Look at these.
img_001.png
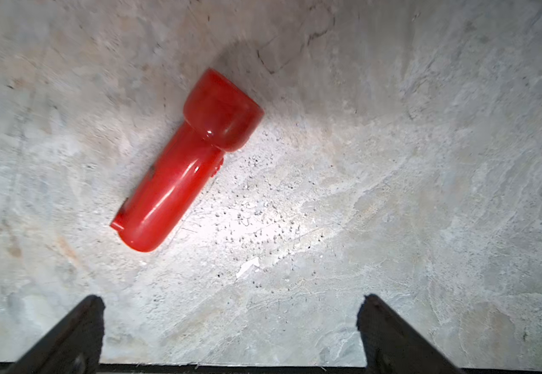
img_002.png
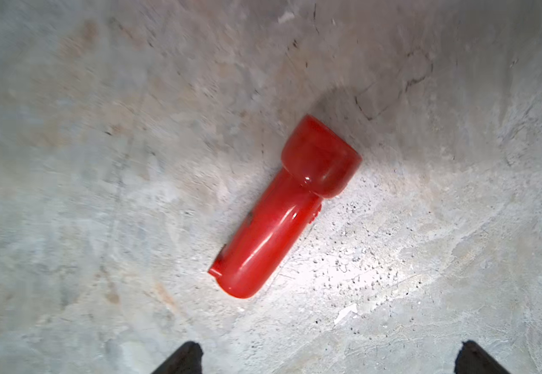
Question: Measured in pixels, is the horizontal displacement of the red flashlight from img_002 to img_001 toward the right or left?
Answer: left

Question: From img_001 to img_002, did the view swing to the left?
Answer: yes

